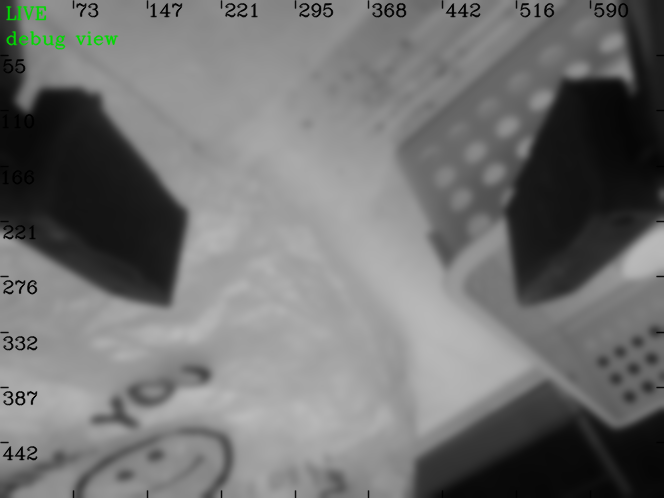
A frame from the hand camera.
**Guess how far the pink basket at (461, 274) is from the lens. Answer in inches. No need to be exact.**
6

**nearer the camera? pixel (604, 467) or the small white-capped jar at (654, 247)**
small white-capped jar at (654, 247)

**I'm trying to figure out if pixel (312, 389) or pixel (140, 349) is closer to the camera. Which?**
pixel (140, 349)

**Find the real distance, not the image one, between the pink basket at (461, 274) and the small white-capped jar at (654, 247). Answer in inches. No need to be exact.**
5

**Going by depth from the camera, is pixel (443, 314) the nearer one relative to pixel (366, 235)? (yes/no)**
No

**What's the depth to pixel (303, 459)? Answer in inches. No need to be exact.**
15

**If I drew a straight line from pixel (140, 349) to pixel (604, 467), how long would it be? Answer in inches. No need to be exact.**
62

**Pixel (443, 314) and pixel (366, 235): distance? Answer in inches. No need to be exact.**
4

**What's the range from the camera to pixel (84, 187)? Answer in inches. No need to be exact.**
3

